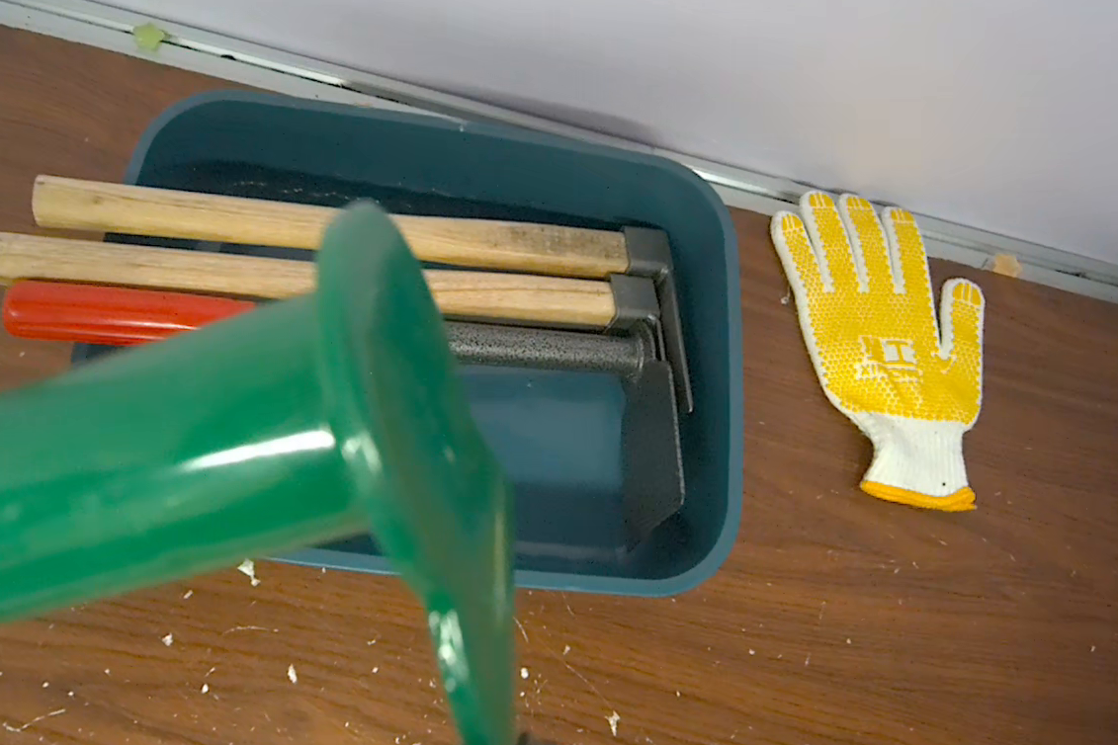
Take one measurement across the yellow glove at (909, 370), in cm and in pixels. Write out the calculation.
Physical size ≈ 21.4 cm
Edges: (855, 197), (954, 510)
Size in the image = √((954 − 855)² + (510 − 197)²) = 328 px
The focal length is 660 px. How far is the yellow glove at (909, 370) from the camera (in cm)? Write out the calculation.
Depth = focal length × physical size / size in the image = 660 × 21.4 / 328 = 43.1 cm
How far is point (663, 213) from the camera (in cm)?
42.7
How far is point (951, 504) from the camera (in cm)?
42.7
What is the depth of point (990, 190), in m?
0.461
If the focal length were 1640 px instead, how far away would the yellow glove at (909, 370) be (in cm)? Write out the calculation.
Depth = focal length × physical size / size in the image = 1640 × 21.4 / 328 = 107.0 cm
